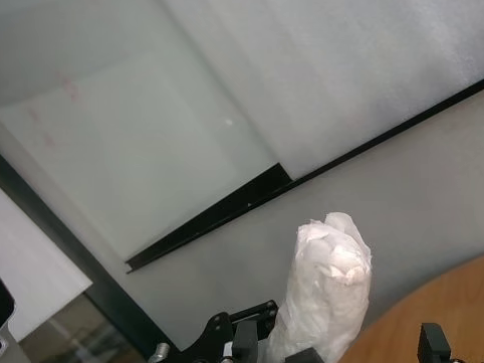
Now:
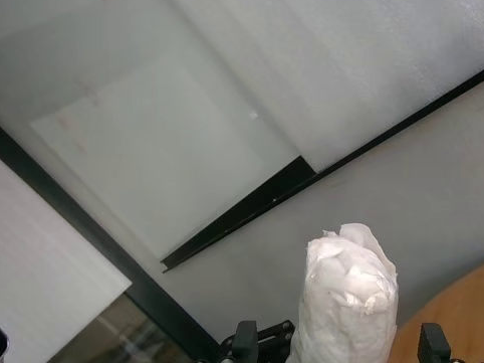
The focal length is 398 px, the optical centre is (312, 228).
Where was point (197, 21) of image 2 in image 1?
[188, 28]
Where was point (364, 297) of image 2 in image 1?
[345, 269]
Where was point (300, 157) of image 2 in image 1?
[278, 164]
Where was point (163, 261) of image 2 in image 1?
[127, 262]
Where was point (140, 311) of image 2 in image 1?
[98, 312]
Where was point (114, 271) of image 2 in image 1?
[75, 271]
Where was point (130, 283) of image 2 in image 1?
[90, 282]
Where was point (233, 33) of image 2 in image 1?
[223, 43]
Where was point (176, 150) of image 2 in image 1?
[153, 150]
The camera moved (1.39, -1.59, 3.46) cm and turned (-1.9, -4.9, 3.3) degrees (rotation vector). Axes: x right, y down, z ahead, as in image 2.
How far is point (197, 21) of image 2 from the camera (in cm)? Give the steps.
In image 1: (188, 28)
Lens distortion: small
With the camera's turn undone = (188, 28) rotated by (1.9, 4.9, -3.3) degrees = (211, 23)
Shift in x = 211 - 197 = 14 px
Pixels from centre = 211 - 312 = -101 px
Depth = (focal length × move right - pixels from centre × move ahead) / shift = (398 × 1.39 - (-101) × 3.46) / 14 = (553.22 - (-349.46)) / 14 = 902.68 / 14 = 64.5 cm
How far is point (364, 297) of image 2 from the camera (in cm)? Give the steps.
In image 1: (345, 269)
Lens distortion: small
With the camera's turn undone = (345, 269) rotated by (1.9, 4.9, -3.3) degrees = (381, 253)
Shift in y = 253 - 297 = -44 px
Pixels from centre = 253 - 228 = 25 px
Depth = (focal length × move down - pixels from centre × move ahead) / shift = (398 × (-1.59) - 25 × 3.46) / (-44) = (-632.82 - 86.5) / (-44) = -719.32 / (-44) = 16.3 cm
